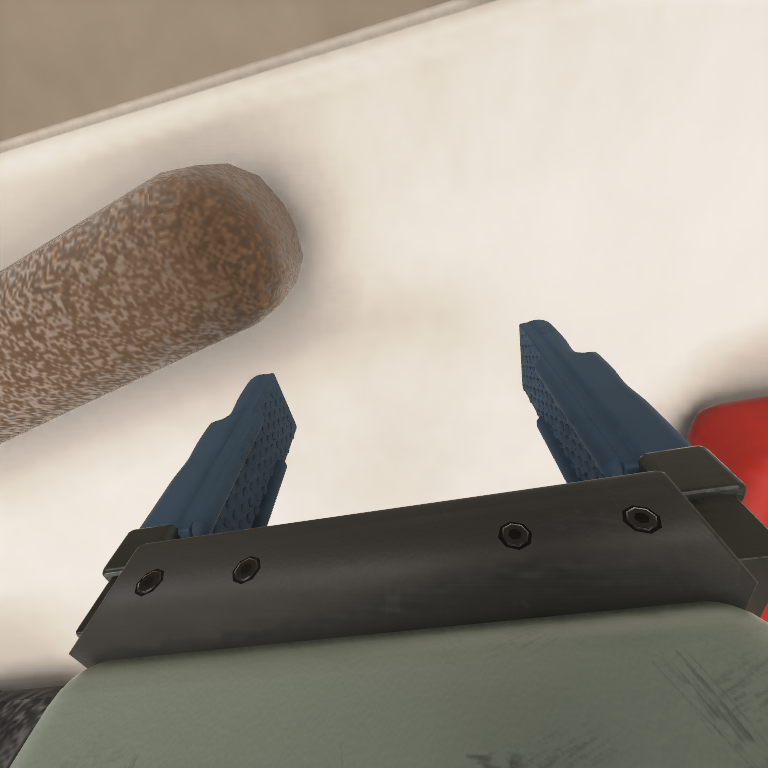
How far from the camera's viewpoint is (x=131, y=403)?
24.8 cm

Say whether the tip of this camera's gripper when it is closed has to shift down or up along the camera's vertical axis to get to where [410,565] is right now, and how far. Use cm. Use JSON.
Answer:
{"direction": "down", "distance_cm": 2.9}

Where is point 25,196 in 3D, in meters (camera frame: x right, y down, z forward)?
(-0.174, -0.091, 0.187)

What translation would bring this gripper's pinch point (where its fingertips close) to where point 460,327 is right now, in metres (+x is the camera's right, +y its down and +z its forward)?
(0.037, -0.030, 0.064)

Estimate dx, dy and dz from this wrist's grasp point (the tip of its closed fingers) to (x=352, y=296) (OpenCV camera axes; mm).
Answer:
(-23, -46, 56)

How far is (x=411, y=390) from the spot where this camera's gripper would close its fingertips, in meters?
0.087

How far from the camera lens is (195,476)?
104mm

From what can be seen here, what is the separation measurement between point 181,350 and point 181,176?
0.061m

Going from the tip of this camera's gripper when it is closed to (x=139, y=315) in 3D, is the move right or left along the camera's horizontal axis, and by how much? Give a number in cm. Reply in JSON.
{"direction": "left", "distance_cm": 9.0}

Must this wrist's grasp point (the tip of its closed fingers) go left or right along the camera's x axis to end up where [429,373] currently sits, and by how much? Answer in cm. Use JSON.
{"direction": "right", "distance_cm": 2.2}

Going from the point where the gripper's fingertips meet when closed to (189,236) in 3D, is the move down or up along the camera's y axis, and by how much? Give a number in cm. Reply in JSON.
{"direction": "up", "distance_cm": 4.5}

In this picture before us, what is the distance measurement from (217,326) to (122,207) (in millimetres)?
46

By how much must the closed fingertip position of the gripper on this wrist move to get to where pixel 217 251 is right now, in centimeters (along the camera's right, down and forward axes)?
(-5.9, -4.1, -2.9)

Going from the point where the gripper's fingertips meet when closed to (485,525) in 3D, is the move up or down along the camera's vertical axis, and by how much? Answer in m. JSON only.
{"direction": "down", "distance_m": 0.024}

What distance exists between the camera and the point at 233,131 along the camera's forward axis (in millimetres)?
172

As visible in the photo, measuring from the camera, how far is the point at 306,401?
245 mm

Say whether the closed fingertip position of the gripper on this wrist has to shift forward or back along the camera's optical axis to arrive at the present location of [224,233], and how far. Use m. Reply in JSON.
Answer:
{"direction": "back", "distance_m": 0.029}

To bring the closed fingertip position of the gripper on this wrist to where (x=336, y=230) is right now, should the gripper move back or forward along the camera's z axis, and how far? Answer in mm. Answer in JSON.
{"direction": "forward", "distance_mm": 39}

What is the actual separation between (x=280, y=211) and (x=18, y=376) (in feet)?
0.386

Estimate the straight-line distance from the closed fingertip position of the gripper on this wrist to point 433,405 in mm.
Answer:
96
